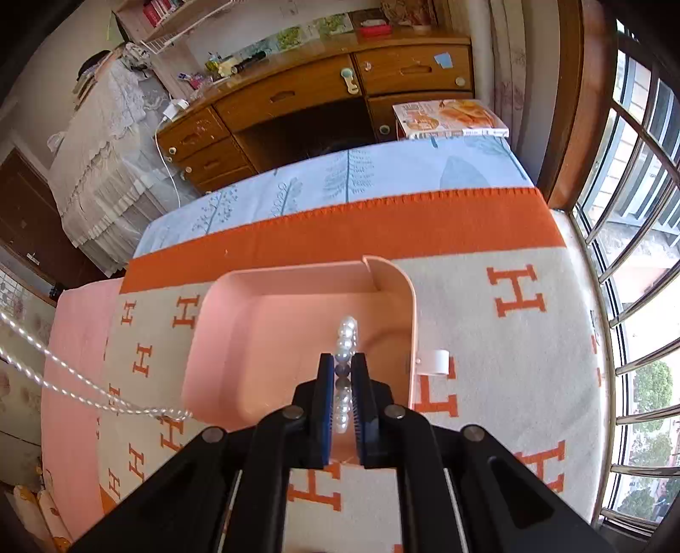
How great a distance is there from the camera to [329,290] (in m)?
0.218

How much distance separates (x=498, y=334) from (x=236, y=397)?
0.223 metres

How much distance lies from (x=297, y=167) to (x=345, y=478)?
36.4 cm

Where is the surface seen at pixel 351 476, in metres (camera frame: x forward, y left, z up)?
(0.155, -0.007, -0.134)

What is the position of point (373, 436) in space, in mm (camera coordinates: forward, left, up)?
(72, -10, -45)

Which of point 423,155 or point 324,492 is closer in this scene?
point 324,492

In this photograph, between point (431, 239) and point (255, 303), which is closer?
point (431, 239)

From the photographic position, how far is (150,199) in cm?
92.0

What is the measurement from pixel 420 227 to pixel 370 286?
0.079m

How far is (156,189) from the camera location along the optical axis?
0.886 metres

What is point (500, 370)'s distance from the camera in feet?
0.513

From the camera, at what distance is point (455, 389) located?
0.533ft

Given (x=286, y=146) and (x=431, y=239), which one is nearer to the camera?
(x=431, y=239)

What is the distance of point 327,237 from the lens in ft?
0.834

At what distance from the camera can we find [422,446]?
0.201 ft

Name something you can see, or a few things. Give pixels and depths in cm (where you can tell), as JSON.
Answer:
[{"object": "pink jewelry box", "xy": [298, 315], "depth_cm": 22.3}, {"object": "H-patterned blanket", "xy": [531, 340], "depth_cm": 15.6}, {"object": "pearl bracelet", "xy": [347, 336]}, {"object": "white beaded chain", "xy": [161, 412]}]

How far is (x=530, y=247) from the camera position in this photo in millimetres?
185

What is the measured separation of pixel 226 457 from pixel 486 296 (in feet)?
0.650
